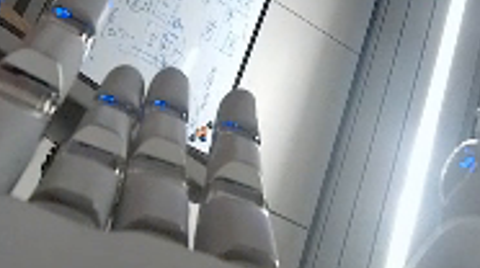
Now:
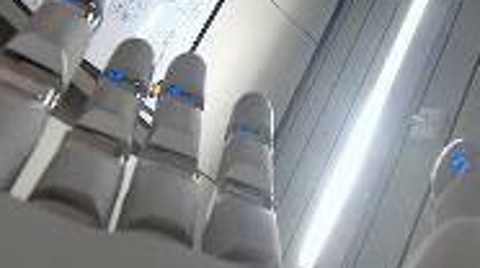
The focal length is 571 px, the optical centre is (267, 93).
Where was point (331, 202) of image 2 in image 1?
[405, 215]
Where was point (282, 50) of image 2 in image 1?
[325, 68]
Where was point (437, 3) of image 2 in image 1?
out of view
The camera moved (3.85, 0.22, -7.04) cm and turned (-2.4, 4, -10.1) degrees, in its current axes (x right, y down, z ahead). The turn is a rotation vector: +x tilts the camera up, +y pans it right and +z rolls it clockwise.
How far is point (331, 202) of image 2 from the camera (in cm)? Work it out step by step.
In image 1: (405, 215)
Lens distortion: small, but non-square pixels can throw off triangulation
Depth by eye ≈ 211.9 cm
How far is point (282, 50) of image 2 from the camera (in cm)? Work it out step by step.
In image 1: (325, 68)
Lens distortion: small
Without the rotation = (325, 68) rotated by (2.4, -4, 10.1) degrees = (291, 51)
Disparity in x = 291 − 282 = 9 px, too small to triangulate
Depth by eye ≈ 290.0 cm
